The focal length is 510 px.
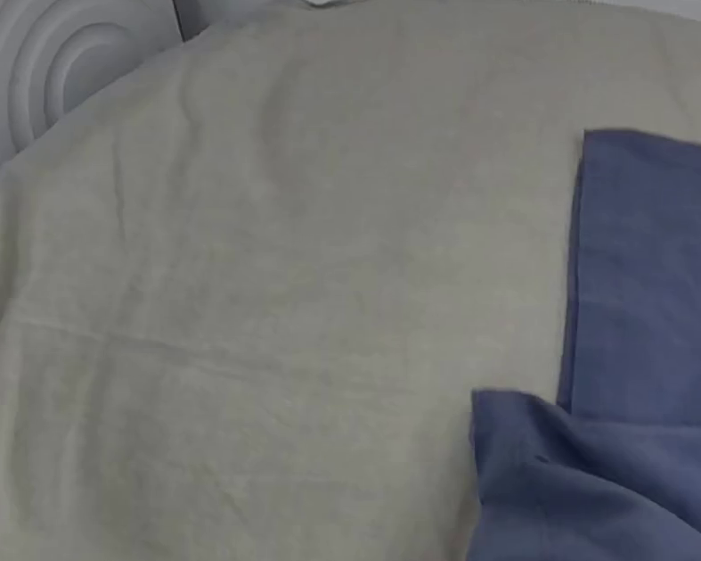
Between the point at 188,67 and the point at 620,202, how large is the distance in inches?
25.14

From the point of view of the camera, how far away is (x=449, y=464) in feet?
0.54

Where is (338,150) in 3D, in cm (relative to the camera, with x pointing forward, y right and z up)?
(35.4, -1.1, 9.0)

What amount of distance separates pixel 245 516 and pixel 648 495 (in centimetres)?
13.8

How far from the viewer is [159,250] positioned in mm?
315

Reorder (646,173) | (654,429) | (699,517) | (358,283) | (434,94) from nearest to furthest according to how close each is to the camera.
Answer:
1. (699,517)
2. (654,429)
3. (358,283)
4. (646,173)
5. (434,94)

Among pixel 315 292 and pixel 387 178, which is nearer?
pixel 315 292

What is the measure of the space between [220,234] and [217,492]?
167 mm

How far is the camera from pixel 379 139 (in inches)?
14.03

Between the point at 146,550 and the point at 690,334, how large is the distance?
23.7 cm

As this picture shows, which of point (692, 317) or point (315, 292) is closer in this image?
point (692, 317)

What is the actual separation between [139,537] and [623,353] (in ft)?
0.67

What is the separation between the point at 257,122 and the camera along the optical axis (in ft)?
1.42

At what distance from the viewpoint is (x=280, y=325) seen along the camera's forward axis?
0.24m

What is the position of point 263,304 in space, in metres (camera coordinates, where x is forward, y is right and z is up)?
(0.250, -0.043, -0.010)

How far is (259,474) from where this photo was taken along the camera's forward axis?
0.595 feet

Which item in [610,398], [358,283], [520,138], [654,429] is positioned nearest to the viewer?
[654,429]

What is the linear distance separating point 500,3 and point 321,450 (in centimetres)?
77.2

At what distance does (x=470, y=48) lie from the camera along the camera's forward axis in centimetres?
51.4

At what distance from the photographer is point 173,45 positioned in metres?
1.10

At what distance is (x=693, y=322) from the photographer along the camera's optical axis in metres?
0.18

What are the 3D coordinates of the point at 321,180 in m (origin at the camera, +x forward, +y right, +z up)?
(0.326, -0.020, 0.063)

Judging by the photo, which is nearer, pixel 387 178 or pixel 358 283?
pixel 358 283
